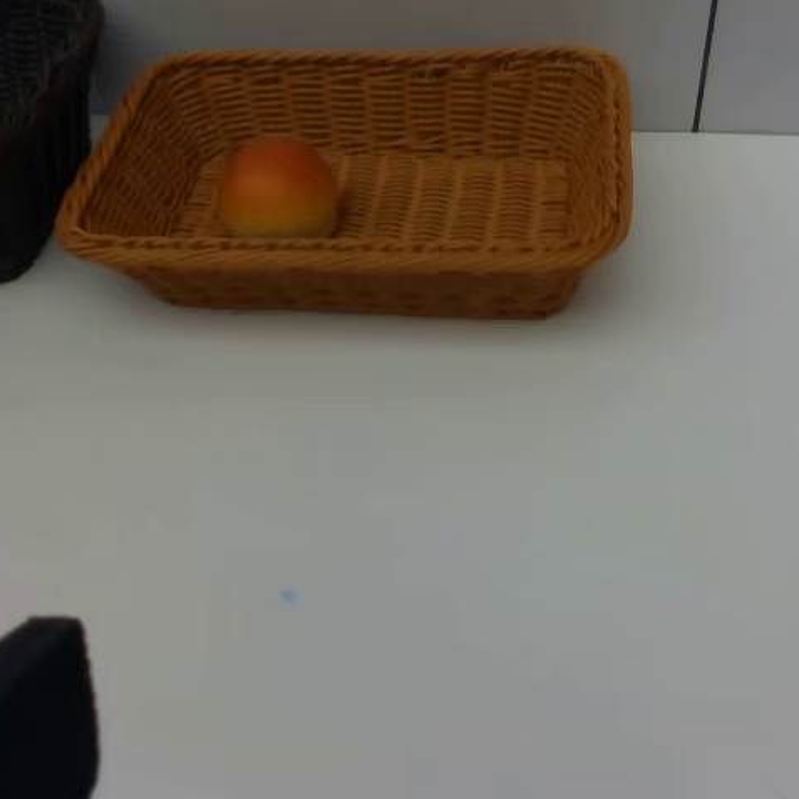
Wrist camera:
From the fingertips, the distance to the light tan wicker basket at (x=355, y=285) comes to 434 mm.
